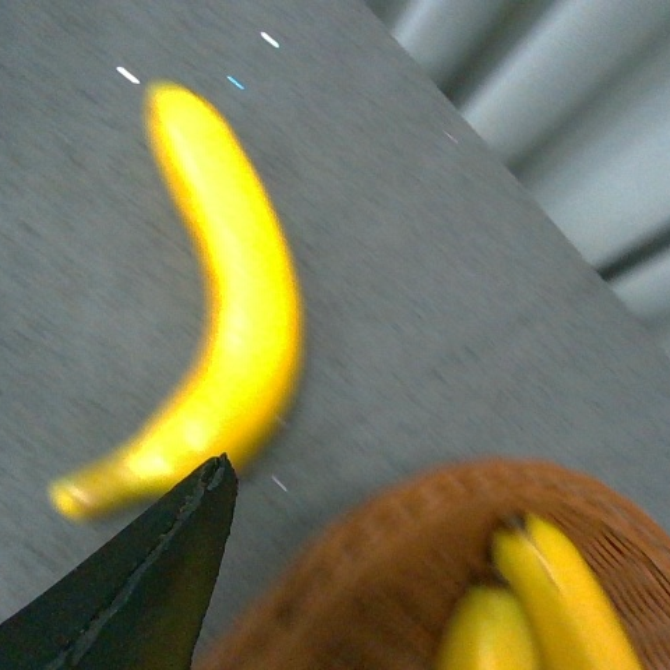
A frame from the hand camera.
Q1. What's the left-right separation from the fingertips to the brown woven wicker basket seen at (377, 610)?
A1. 0.017 m to the left.

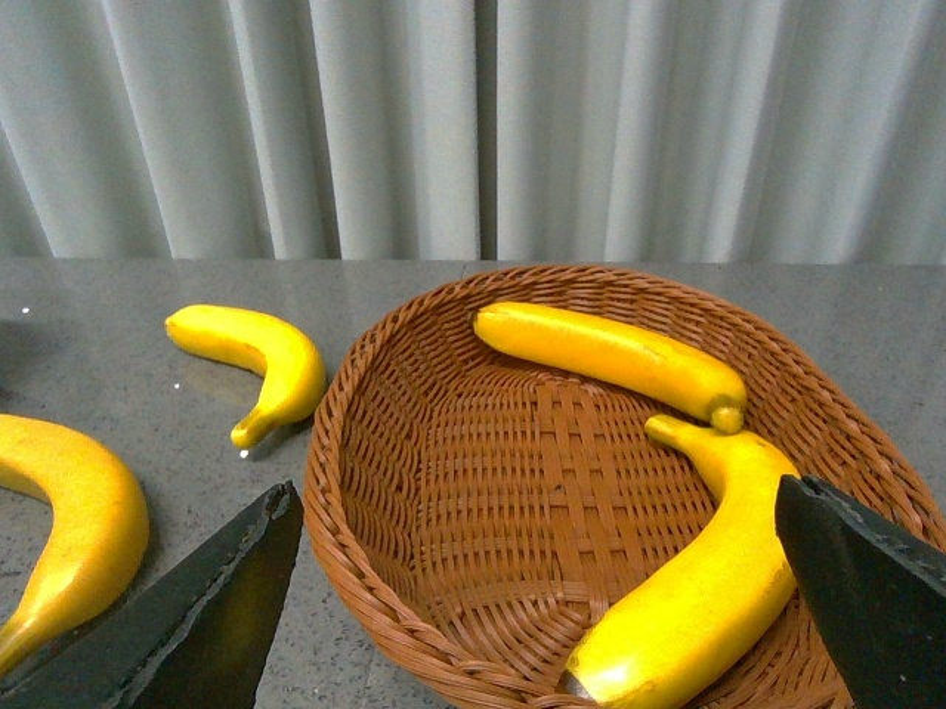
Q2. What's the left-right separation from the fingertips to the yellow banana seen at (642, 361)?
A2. 0.097 m to the right.

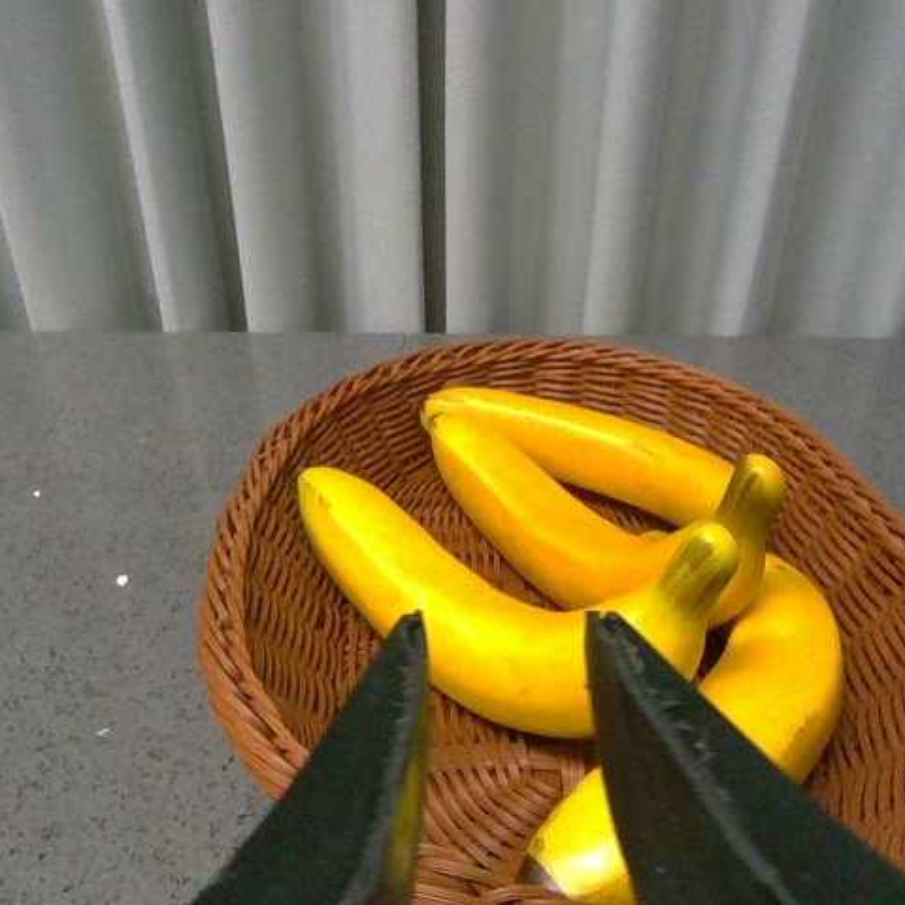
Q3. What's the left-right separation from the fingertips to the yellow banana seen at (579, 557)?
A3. 0.059 m to the right.

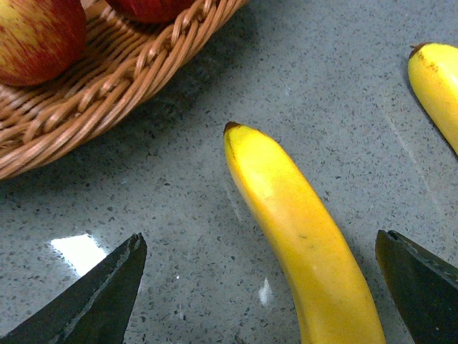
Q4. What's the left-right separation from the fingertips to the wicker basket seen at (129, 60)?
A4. 0.050 m to the left.

